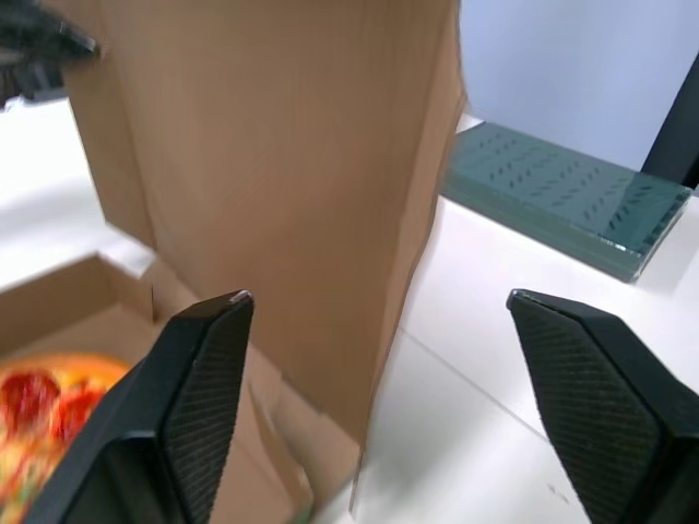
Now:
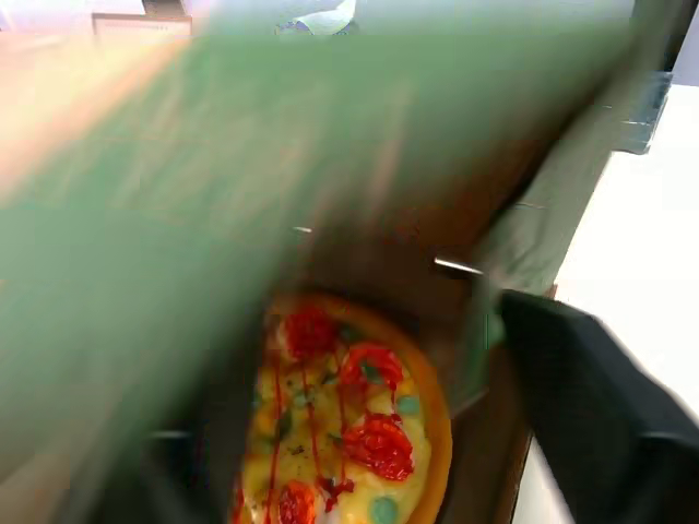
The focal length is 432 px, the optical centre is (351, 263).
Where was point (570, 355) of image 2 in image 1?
on the gripper
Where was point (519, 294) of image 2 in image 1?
on the gripper
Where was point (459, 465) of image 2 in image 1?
out of view
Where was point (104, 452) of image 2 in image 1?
out of view
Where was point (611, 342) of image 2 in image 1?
on the gripper
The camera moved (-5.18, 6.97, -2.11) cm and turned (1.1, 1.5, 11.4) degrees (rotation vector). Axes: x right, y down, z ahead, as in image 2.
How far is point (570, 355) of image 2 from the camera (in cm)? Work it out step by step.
Match in image 1: it moves with the camera, so can't triangulate
Estimated depth ~ 7.2 cm
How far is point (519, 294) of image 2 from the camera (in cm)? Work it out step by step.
Match in image 1: it moves with the camera, so can't triangulate
Estimated depth ~ 10.1 cm
